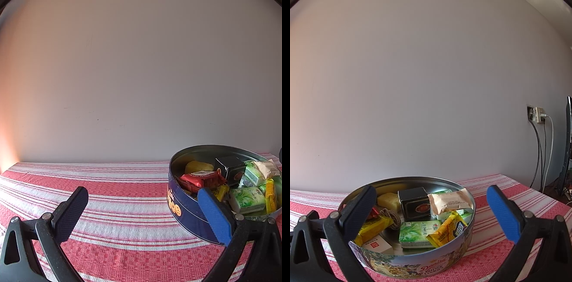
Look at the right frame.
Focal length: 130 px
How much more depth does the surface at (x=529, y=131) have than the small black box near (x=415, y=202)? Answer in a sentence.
Along the optical axis, the surface at (x=529, y=131) is offset behind the small black box near (x=415, y=202) by 28.8 cm.
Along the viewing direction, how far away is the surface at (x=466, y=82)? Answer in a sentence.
The range from the camera to the surface at (x=466, y=82) is 43.5 cm.
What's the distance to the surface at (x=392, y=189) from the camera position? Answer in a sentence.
By my estimate, the surface at (x=392, y=189) is 33.5 cm from the camera.
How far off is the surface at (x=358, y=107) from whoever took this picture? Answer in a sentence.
The surface at (x=358, y=107) sits 36.5 cm from the camera.
